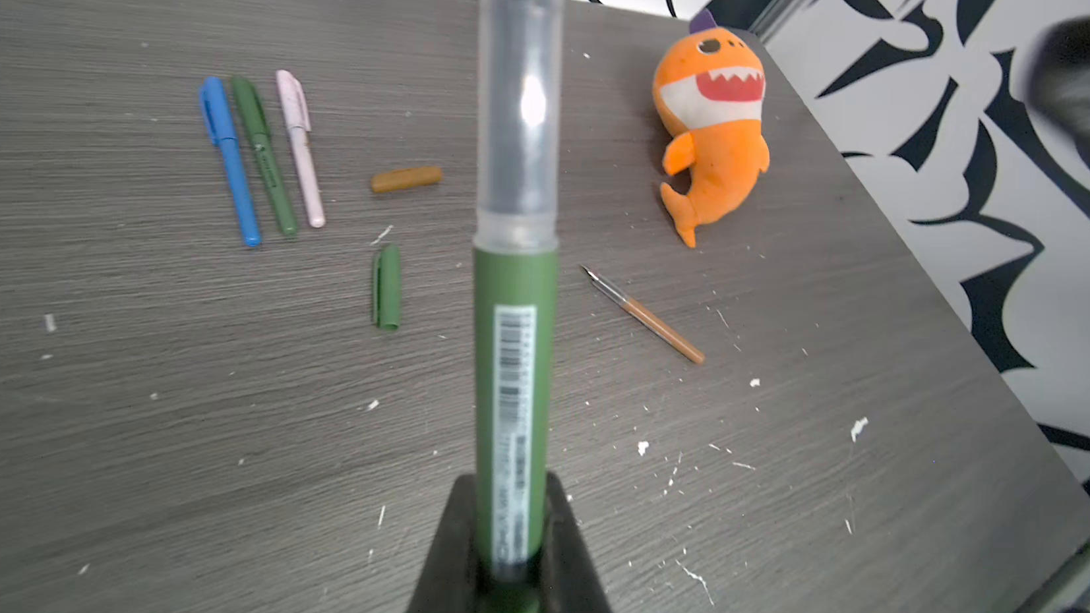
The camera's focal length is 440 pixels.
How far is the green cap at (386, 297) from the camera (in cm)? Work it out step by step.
Actual span ≈ 5.9 cm
Endpoints: (386, 244), (386, 329)
Apparent span = 329 - 244 = 85 px
Distance from the camera = focal length * actual span / apparent span = 440 * 5.9 / 85 = 30.5 cm
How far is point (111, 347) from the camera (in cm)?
24.5
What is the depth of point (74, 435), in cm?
22.2
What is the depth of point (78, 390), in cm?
23.1
